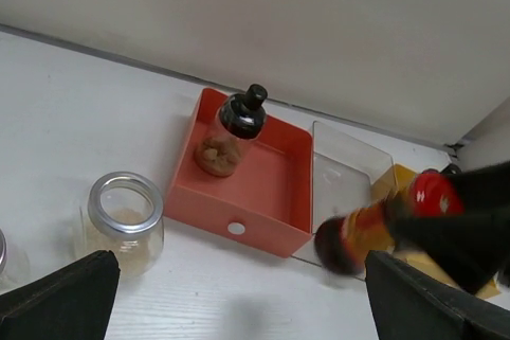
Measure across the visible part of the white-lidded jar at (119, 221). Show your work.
Physical size ≈ 8.4 cm
Opposite edges: (84, 204), (163, 243)
Size in the image = √((163 − 84)² + (243 − 204)²) = 88 px
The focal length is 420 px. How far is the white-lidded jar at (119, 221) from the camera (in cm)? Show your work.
Depth = focal length × physical size ÷ size in the image = 420 × 8.4 ÷ 88 = 40.1 cm
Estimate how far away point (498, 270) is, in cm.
27.9
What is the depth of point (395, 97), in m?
0.799
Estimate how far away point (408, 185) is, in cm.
32.6
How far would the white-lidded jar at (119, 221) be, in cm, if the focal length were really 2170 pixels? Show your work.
Depth = focal length × physical size ÷ size in the image = 2170 × 8.4 ÷ 88 = 207.1 cm
